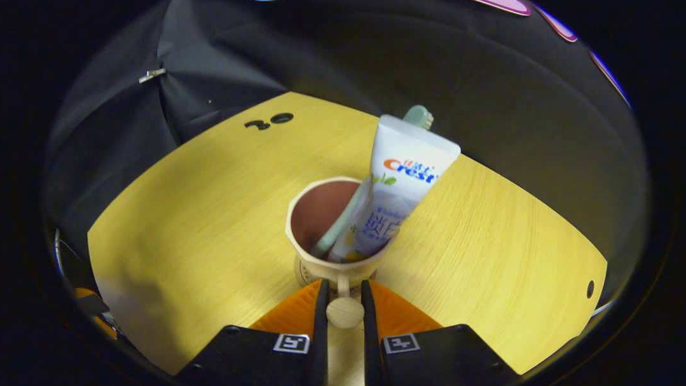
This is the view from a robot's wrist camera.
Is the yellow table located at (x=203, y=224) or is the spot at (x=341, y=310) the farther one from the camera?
The yellow table located at (x=203, y=224), it's more distant.
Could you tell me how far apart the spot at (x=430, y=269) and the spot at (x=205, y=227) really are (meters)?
I'd say 0.30 m.
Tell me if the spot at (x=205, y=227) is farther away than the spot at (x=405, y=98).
no
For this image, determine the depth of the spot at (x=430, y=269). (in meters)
Close to 0.20 m.
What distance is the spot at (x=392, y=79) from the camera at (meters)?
I'd estimate 0.30 m.
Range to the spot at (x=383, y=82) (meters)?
Maybe 0.32 m.
